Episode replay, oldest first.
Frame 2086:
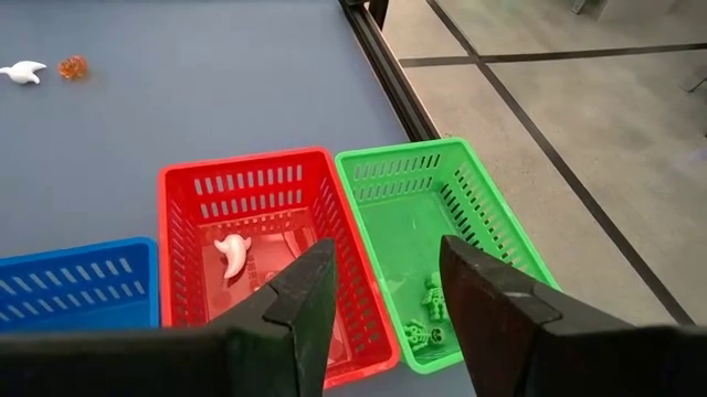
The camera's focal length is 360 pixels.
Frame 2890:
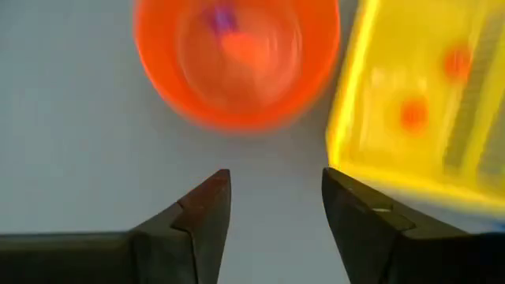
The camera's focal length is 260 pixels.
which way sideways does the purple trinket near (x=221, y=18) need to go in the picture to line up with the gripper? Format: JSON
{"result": "right"}
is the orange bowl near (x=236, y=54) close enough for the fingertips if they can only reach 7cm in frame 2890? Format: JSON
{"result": false}
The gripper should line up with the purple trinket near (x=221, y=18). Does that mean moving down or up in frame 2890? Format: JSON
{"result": "up"}
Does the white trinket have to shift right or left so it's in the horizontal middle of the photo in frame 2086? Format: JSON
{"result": "right"}
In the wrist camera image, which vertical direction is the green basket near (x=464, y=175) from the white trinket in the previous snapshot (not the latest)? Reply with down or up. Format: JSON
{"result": "up"}
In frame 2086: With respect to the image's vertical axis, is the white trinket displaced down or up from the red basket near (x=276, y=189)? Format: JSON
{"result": "down"}
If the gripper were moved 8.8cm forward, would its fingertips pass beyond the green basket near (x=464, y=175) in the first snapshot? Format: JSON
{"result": false}
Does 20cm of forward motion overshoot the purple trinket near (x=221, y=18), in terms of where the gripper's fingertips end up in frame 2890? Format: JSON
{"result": true}
